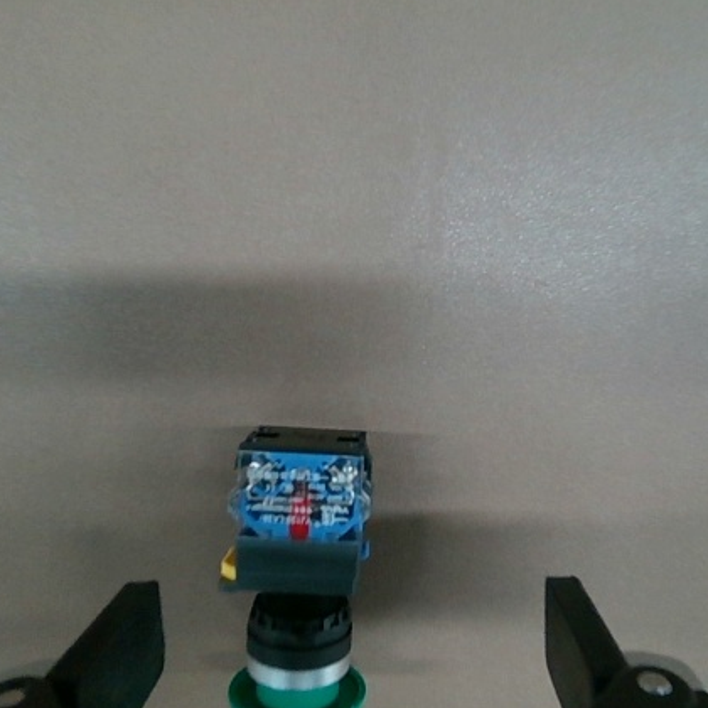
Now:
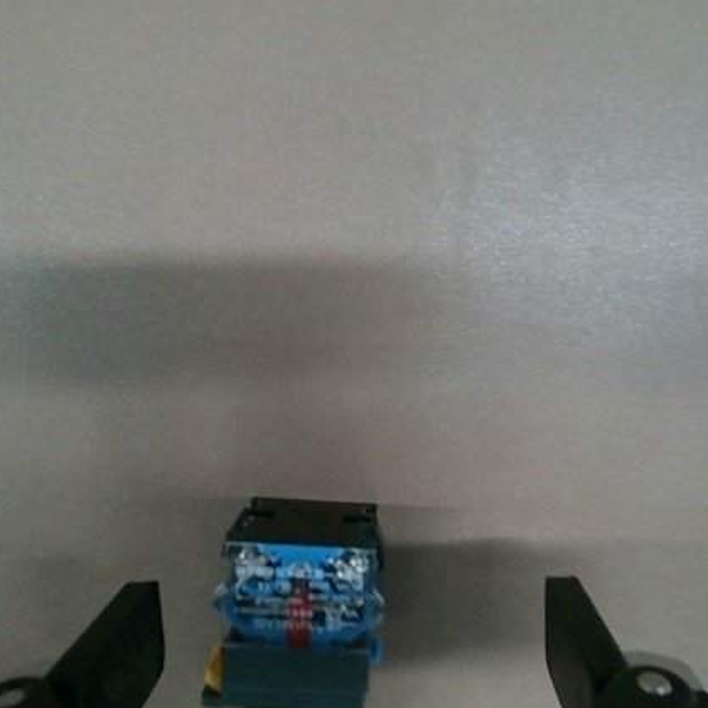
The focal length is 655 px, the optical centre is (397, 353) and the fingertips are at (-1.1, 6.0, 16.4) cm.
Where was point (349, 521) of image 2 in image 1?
[342, 440]
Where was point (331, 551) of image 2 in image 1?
[327, 458]
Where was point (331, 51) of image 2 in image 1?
[324, 53]
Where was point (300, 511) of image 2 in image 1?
[301, 433]
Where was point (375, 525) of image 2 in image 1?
[363, 445]
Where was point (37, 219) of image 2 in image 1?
[74, 230]
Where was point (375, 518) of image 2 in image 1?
[364, 441]
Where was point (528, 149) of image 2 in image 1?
[506, 149]
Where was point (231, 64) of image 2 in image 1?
[241, 65]
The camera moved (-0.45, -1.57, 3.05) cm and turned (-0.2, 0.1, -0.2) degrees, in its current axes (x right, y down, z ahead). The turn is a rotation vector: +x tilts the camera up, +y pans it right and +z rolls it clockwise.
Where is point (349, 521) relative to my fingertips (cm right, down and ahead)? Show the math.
Match in image 1: (342, 440)
Lens distortion: small
With the camera's turn undone = (342, 440) rotated by (0.2, -0.1, 0.2) degrees = (341, 437)
Disparity in y = 437 - 521 = -84 px
Pixels from centre = 437 - 353 = 84 px
Depth = (focal length · move down - pixels from centre · move ahead) / disparity = (655 · (-1.57) - 84 · 3.05) / (-84) = (-1028.35 - 256.2) / (-84) = -1284.55 / (-84) = 15.3 cm
Right of the camera = (x - centre x) · depth / focal length = (349 - 397) · 15.3 / 655 = -1.1 cm
Down from the camera = (y - centre y) · depth / focal length = (521 - 353) · 15.3 / 655 = 3.9 cm
From the fingertips = (right, down, depth) - fingertips = (-1.1, 3.9, 15.3) - (-1.1, 6.0, 16.4) = (0.0, -2.1, -1.1) cm
Between the fingers? no
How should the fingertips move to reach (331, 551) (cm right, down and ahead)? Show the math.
Match in image 1: (327, 458)
Lens distortion: small
With the camera's turn undone = (327, 458) rotated by (0.2, -0.1, 0.2) degrees = (326, 455)
Disparity in y = 455 - 551 = -96 px
Pixels from centre = 455 - 353 = 102 px
Depth = (focal length · move down - pixels from centre · move ahead) / disparity = (655 · (-1.57) - 102 · 3.05) / (-96) = (-1028.35 - 311.1) / (-96) = -1339.45 / (-96) = 14.0 cm
Right of the camera = (x - centre x) · depth / focal length = (331 - 397) · 14.0 / 655 = -1.4 cm
Down from the camera = (y - centre y) · depth / focal length = (551 - 353) · 14.0 / 655 = 4.2 cm
From the fingertips = (right, down, depth) - fingertips = (-1.4, 4.2, 14.0) - (-1.1, 6.0, 16.4) = (-0.3, -1.8, -2.4) cm
Between the fingers? no
